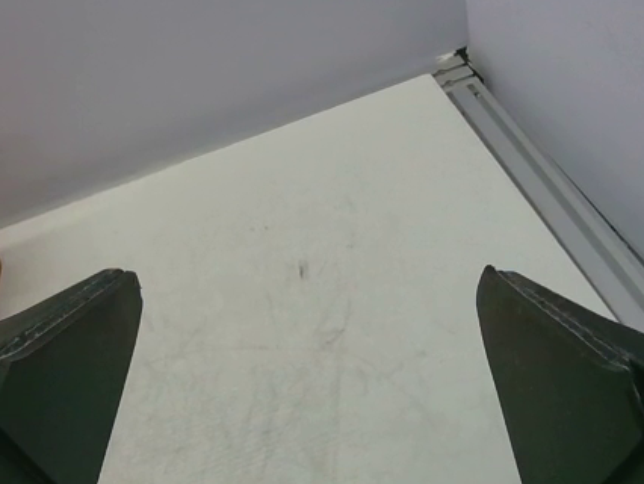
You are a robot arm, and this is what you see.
The scene depth at the surface at (374, 400) is 49 cm.
The Euclidean distance from the surface at (151, 204) to the surface at (374, 400) measures 39 cm.
Relative to the camera, the surface at (92, 24) sits at a depth of 66 cm.
Along the camera's viewing axis, the surface at (79, 459) is 12 cm out.
